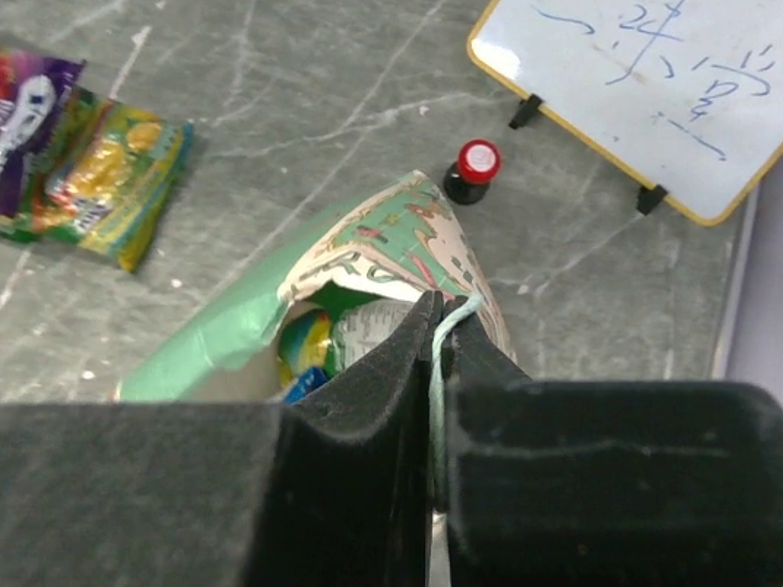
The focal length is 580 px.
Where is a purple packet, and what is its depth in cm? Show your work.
Location: (34, 83)
Edges: (2, 215), (37, 54)
Size in pixels = sqrt((37 - 2)^2 + (215 - 54)^2) = 165 px
True size ≈ 12.9 cm
Depth = focal length * true size / size in pixels = 580 * 12.9 / 165 = 45.3 cm
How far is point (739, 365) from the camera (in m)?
0.584
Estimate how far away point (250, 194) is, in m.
0.504
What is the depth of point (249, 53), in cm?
53.1
